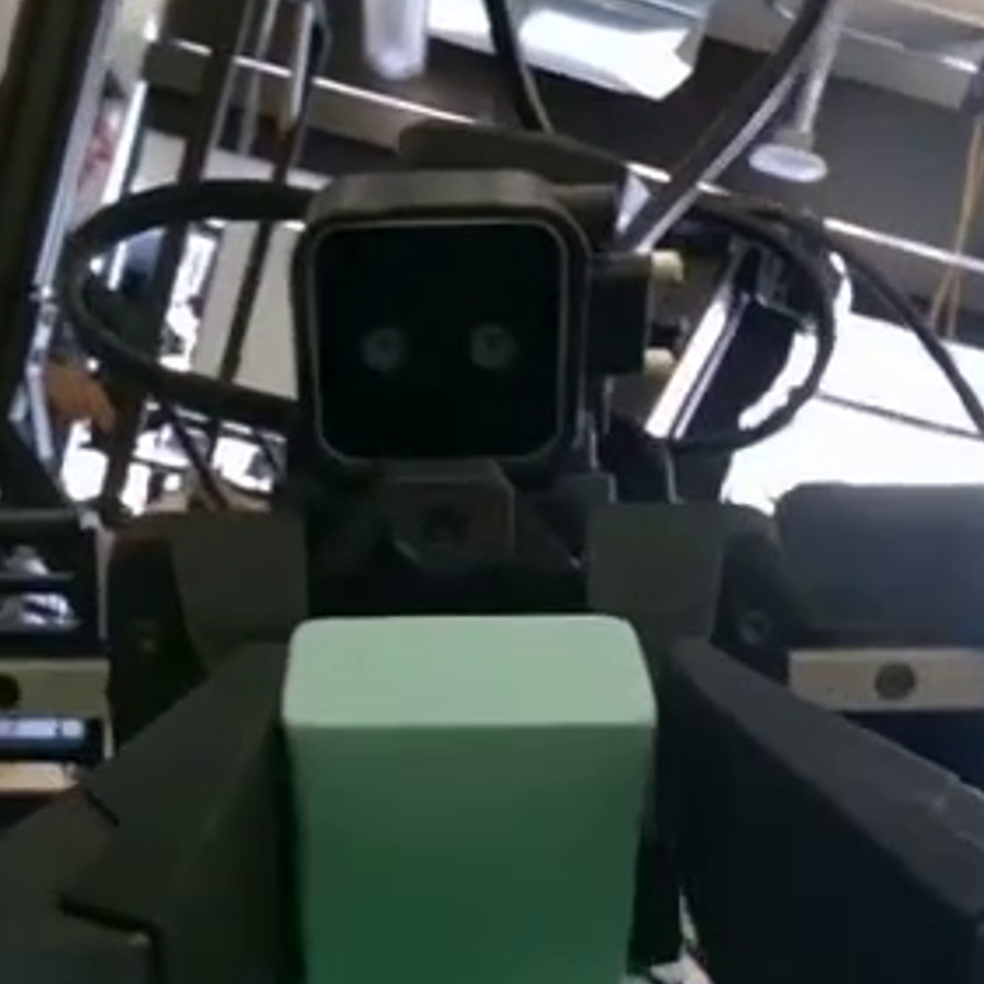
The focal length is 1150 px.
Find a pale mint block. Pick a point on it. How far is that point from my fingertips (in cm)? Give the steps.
Where the fingertips would meet: pixel (506, 709), depth ≈ 10.9 cm
Pale mint block: pixel (463, 723), depth ≈ 9.0 cm
Forward = object depth - fingertip depth = 9.0 - 10.9 = -1.9 cm
Right of the fingertips ≈ -0.5 cm
Down from the fingertips ≈ -0.2 cm
Distance = sqrt(forward^2 + right^2 + down^2) = sqrt((-1.9)^2 + (-0.5)^2 + (-0.2)^2) = 2.0 cm
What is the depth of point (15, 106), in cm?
53.1
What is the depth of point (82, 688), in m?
0.16
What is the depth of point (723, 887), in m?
0.09
